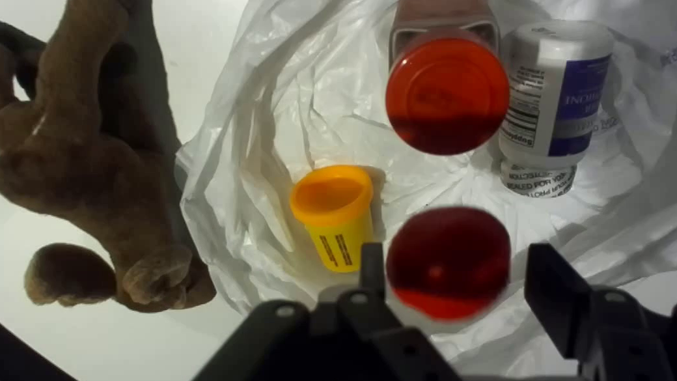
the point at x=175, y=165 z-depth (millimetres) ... 318
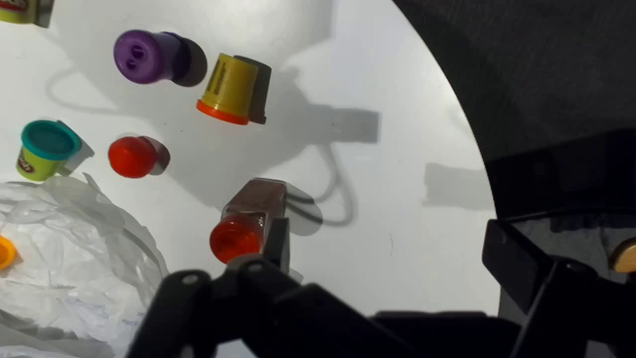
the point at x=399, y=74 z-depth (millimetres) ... 345
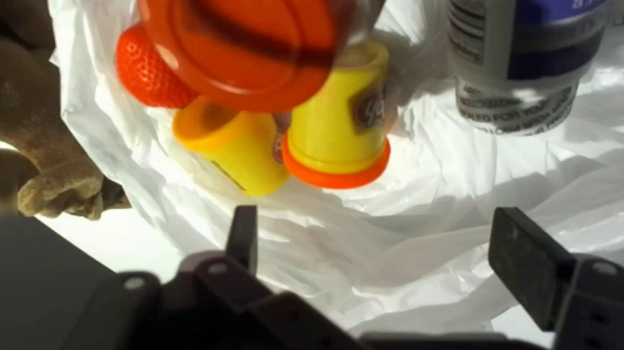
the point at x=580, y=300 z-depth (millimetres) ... 102
